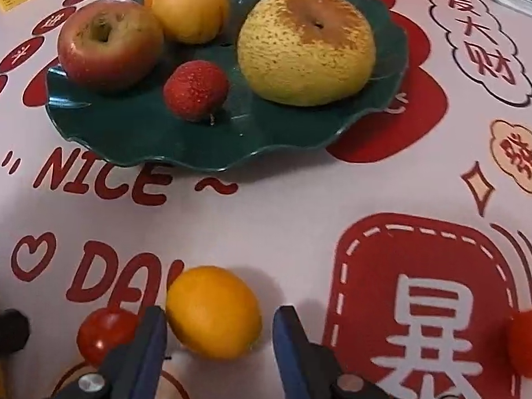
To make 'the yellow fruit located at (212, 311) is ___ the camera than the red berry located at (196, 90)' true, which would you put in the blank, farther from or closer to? closer to
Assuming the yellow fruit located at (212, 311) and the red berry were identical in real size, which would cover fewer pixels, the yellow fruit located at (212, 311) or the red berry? the red berry
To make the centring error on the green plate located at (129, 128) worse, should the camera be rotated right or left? right
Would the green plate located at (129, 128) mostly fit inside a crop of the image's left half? yes
